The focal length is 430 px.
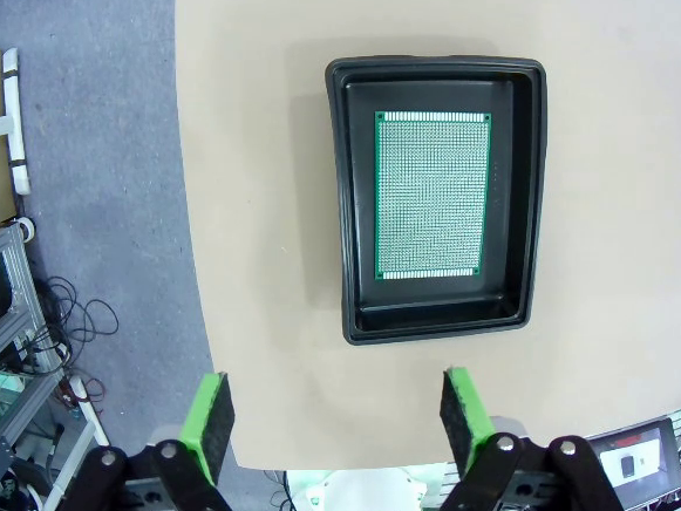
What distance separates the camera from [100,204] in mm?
1164

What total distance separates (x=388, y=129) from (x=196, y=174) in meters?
0.134

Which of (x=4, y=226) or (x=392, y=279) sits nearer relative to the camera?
(x=392, y=279)

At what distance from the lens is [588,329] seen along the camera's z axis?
1.105 feet

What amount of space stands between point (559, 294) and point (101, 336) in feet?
4.921

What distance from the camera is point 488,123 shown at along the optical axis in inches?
10.41

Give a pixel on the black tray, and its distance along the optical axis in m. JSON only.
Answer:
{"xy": [348, 201], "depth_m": 0.257}

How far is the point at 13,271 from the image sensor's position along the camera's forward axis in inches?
41.51

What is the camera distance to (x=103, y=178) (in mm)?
1135

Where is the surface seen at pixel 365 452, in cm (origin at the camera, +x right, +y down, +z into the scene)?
(2.4, 19.3, 38.1)

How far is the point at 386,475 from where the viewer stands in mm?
557

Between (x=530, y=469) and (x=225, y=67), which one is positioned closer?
(x=530, y=469)

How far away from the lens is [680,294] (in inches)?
12.94

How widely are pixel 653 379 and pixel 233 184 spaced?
47.7cm

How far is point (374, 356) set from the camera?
0.337 metres

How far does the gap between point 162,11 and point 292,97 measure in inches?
40.04

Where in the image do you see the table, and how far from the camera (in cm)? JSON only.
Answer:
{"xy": [256, 142], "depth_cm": 27.0}

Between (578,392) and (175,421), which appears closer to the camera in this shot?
(578,392)

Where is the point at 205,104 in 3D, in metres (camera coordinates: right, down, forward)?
(-0.090, -0.100, 0.258)
